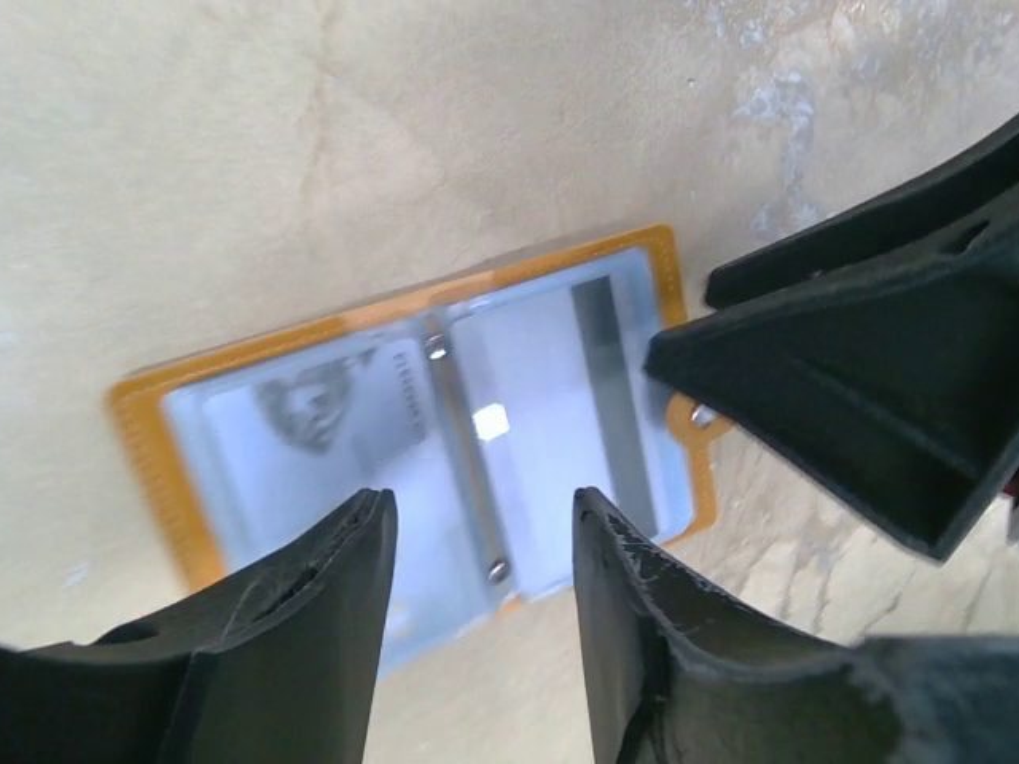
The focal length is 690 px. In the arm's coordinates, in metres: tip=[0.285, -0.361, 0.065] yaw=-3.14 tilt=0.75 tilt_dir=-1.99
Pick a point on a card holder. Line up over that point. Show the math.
Card holder: at (464, 397)
Where the gripper would land: (434, 458)
Error right in the image ~ 0.008 m
Error up in the image ~ 0.016 m
Image right, in the arm's axes = (cos(yaw), sin(yaw)) = (cos(-3.14), sin(-3.14)) = (-1.000, -0.002)
Image up, in the arm's axes = (-sin(yaw), cos(yaw)) = (0.002, -1.000)
Move = error right * image right + error up * image up = 0.008 * (-1.000, -0.002) + 0.016 * (0.002, -1.000) = (-0.008, -0.016) m
Goal = tip + move = (0.285, -0.361) + (-0.008, -0.016) = (0.277, -0.377) m
Length of the move = sqrt((-0.008)**2 + (-0.016)**2) = 0.018 m
Lined up before moving (within 0.02 m)? 0.018 < 0.02, so yes
